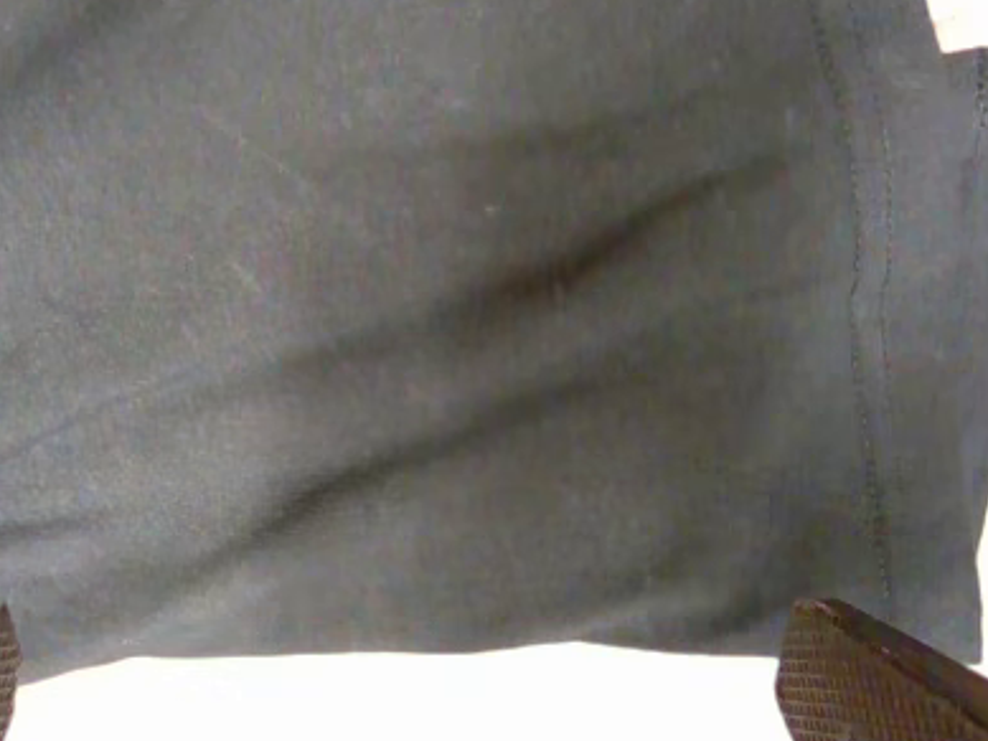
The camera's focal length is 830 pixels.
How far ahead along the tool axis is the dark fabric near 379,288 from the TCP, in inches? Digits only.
4.6

